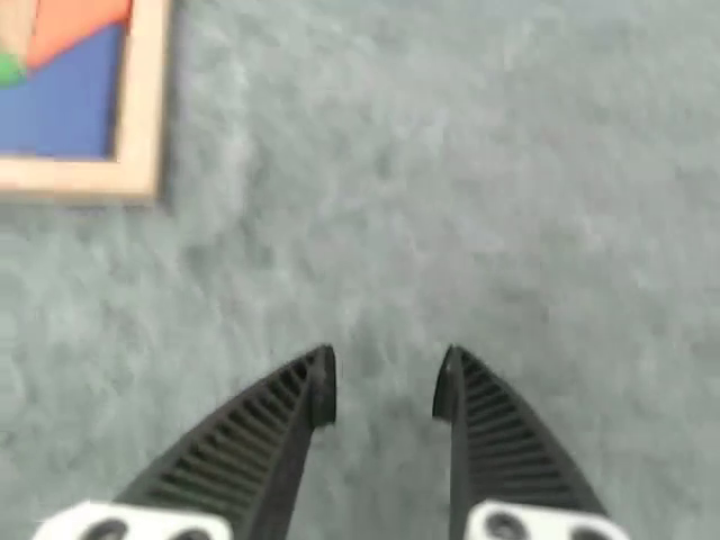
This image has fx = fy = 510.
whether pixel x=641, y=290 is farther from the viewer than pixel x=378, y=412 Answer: Yep
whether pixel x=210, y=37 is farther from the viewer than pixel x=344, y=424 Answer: Yep
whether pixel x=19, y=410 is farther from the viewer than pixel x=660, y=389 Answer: Nope
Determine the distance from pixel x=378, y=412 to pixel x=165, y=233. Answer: 83mm
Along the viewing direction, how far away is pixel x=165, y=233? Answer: 152mm
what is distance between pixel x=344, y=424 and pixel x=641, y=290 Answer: 115mm
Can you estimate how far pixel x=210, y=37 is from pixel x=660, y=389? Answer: 194mm
